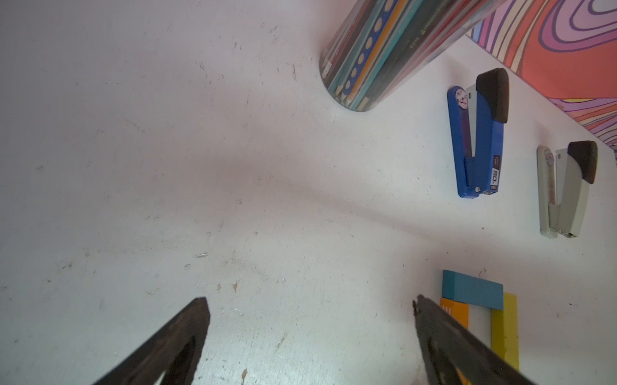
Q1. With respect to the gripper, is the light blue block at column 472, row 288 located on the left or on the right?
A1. right

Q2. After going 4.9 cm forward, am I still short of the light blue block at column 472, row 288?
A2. yep

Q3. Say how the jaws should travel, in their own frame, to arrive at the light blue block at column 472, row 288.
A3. right 18.6 cm, down 11.8 cm, forward 10.9 cm

